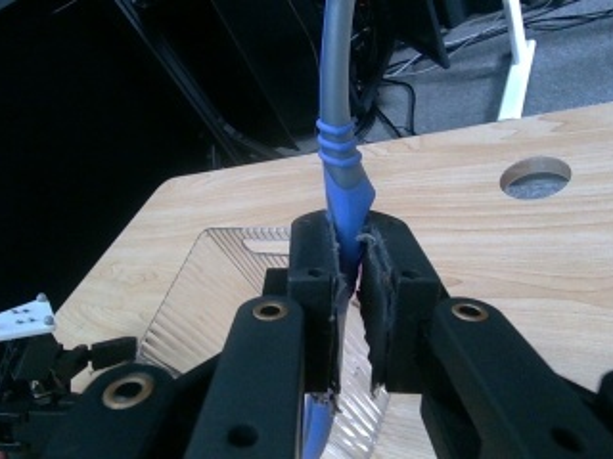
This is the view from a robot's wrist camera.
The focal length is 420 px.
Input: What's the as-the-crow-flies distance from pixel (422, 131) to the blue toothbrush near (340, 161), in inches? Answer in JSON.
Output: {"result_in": 58}
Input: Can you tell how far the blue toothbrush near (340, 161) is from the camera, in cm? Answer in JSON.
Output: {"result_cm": 9}
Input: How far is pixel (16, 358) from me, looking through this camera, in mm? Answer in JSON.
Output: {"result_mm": 279}
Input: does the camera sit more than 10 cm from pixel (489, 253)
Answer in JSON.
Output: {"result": true}
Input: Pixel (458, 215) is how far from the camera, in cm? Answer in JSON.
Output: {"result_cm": 34}
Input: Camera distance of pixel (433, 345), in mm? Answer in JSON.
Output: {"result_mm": 73}
